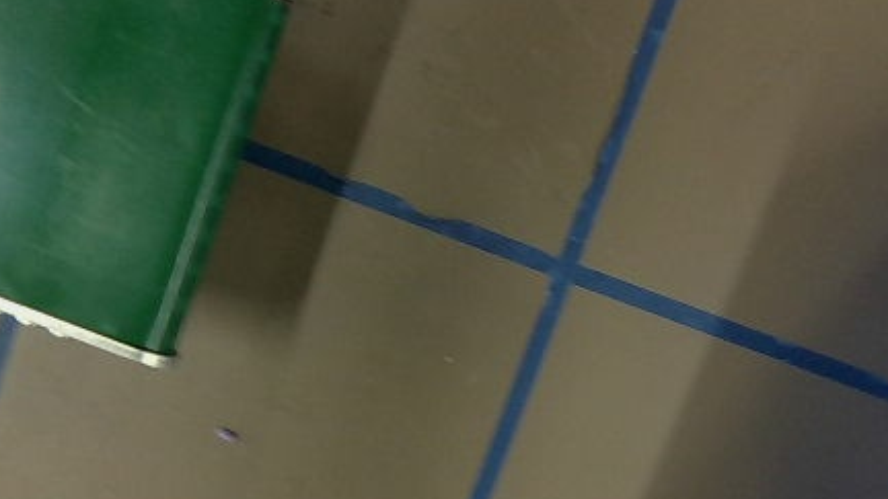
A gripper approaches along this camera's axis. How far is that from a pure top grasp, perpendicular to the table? 4°
